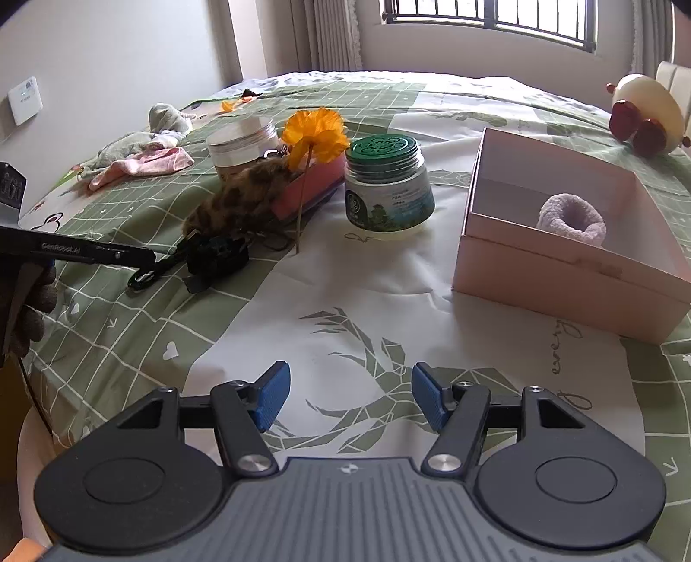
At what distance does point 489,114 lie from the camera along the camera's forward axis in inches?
20.30

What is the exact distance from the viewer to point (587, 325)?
0.192 m

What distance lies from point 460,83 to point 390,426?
1078 mm

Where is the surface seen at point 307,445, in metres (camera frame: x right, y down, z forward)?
(-0.023, 0.081, 0.157)

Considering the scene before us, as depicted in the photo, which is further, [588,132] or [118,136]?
[118,136]

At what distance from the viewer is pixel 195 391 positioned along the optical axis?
18.0cm

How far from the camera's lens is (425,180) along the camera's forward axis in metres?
0.264

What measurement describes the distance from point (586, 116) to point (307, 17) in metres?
1.924

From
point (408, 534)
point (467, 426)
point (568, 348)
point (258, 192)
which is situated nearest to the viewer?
point (408, 534)

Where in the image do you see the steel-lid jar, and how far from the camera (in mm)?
(244, 144), 271 mm

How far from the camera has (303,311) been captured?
23.3 cm

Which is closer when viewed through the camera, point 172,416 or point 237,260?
point 172,416

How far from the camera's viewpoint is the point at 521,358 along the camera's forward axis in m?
0.185

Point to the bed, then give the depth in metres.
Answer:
[130, 329], 0.219 metres

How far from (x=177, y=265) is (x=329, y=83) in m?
0.933

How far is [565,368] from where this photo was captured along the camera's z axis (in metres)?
0.174

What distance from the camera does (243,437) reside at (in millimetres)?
64

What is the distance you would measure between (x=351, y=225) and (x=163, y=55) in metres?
1.564

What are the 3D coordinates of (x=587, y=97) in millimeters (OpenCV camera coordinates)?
(1460, -1199, 1282)
